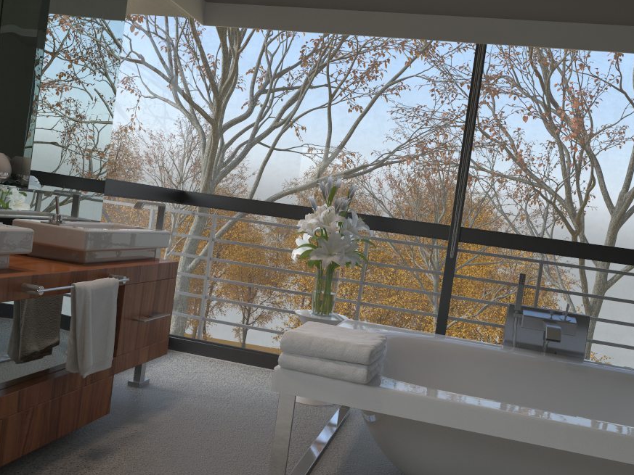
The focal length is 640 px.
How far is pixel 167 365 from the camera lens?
3.95 metres

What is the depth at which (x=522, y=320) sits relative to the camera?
325 cm

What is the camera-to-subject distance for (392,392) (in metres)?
2.10

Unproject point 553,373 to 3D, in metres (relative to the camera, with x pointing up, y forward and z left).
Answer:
(-0.65, 3.05, -1.12)

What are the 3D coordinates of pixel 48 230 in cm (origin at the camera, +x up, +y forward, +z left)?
(3, 260, 109)

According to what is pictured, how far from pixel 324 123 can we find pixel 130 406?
3888 mm

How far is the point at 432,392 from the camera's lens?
2131mm

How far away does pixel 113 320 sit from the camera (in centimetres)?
255

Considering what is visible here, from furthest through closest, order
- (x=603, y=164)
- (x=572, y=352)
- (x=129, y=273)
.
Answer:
(x=603, y=164), (x=572, y=352), (x=129, y=273)

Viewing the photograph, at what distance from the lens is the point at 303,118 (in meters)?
6.33

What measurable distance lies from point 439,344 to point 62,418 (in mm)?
1751

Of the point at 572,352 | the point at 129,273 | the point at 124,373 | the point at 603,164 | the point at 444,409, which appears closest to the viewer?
the point at 444,409

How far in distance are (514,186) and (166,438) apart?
12.6 ft

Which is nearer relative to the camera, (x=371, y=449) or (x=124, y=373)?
(x=371, y=449)

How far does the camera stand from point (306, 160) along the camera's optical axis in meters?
6.26

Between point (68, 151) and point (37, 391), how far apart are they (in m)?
1.20

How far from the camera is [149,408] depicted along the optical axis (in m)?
3.11

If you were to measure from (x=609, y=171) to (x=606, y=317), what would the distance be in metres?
1.21

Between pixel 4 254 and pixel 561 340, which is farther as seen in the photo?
pixel 561 340

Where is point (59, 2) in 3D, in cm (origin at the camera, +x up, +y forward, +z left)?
(102, 279, 112)

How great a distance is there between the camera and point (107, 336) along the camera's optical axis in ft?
8.27

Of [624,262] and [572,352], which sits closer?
[572,352]

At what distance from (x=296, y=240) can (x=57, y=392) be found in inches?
63.3
